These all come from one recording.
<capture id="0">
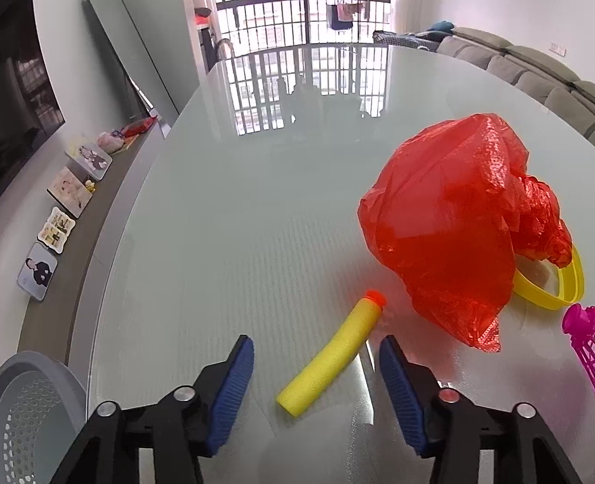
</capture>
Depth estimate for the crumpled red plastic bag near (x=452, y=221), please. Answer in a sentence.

The crumpled red plastic bag near (x=452, y=221) sits about 7.9 centimetres away.

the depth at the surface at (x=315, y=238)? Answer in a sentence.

It's roughly 17.3 centimetres from the lens.

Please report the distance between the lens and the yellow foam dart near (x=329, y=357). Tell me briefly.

Roughly 11.0 centimetres.

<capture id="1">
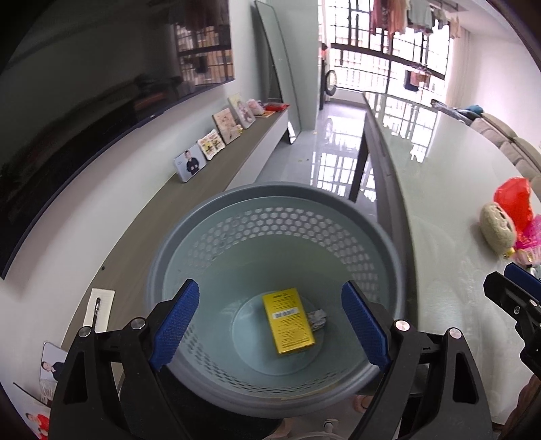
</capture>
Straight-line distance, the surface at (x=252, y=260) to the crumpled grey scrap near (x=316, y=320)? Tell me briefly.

Roughly 15.3 centimetres in a straight line.

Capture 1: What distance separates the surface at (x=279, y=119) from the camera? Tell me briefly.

Maybe 140.5 centimetres.

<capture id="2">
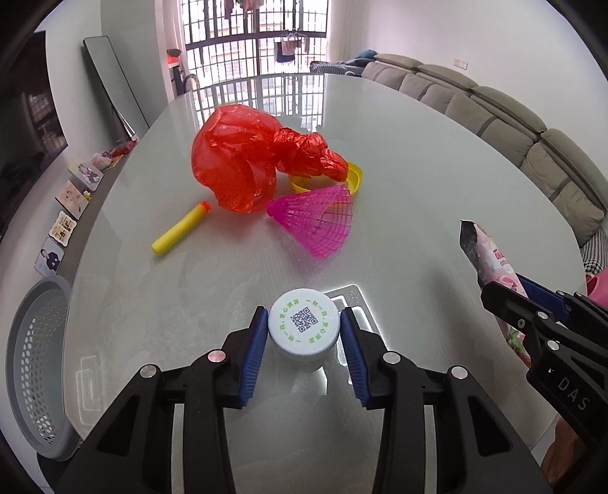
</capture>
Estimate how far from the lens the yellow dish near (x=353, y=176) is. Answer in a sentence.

Its depth is about 23.4 centimetres.

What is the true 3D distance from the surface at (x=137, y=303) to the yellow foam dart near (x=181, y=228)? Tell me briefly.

About 7.8 centimetres.

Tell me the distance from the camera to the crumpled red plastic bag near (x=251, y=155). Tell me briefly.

Close to 17.7 centimetres.

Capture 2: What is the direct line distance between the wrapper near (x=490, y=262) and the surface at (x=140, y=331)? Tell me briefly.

~24.8 centimetres

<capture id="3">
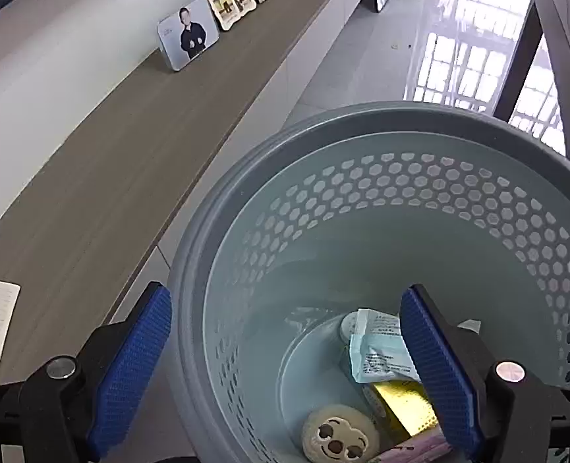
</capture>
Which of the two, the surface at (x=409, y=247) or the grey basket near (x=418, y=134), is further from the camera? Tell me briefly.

Farther: the surface at (x=409, y=247)

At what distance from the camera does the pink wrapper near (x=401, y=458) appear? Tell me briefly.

Roughly 28.6 centimetres from the viewpoint.

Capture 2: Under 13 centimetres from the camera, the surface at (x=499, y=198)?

No

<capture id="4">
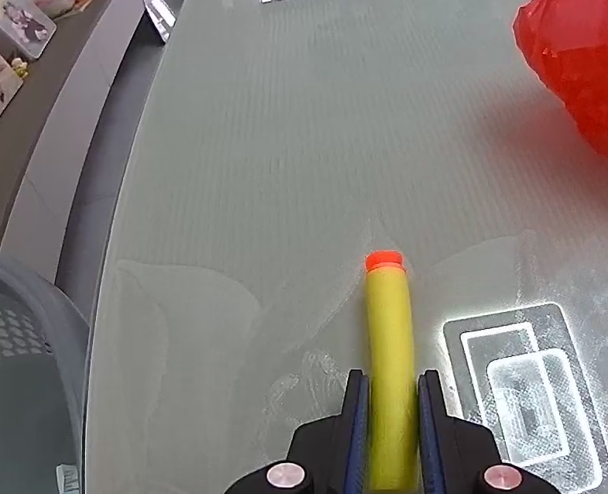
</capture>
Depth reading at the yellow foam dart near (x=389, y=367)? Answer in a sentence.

That's 12.1 centimetres.

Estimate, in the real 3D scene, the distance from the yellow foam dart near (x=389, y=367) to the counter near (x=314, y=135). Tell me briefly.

11.0 centimetres or so.

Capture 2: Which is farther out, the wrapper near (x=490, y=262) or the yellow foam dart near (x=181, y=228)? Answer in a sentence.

It's the yellow foam dart.

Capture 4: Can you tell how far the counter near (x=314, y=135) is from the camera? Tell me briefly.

Roughly 19.5 centimetres from the viewpoint.

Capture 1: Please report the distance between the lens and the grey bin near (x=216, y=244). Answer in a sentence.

I'd say 28.8 centimetres.

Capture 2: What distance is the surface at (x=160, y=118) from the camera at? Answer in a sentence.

It's 47.9 centimetres away.

